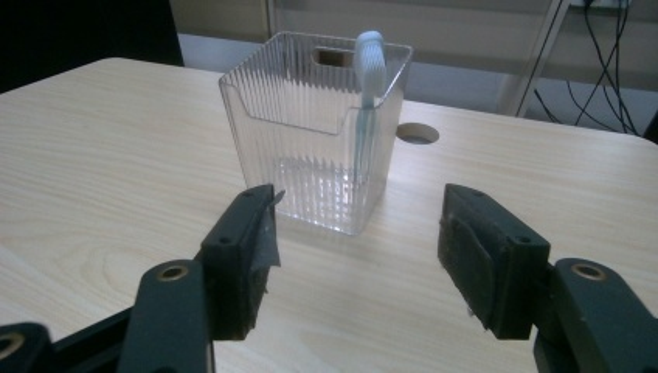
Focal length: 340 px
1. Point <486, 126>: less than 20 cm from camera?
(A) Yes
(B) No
B
